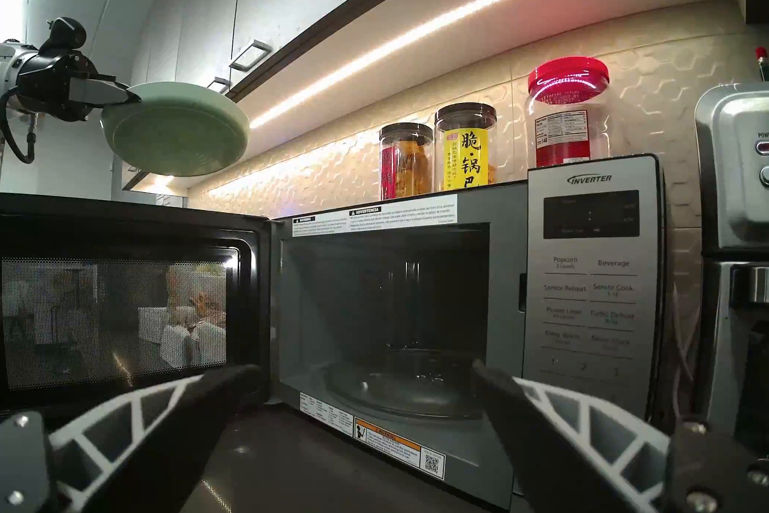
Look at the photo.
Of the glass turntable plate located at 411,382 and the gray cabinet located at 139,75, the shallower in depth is the glass turntable plate.
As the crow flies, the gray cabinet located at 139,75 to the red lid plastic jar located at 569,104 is 182.7 centimetres.
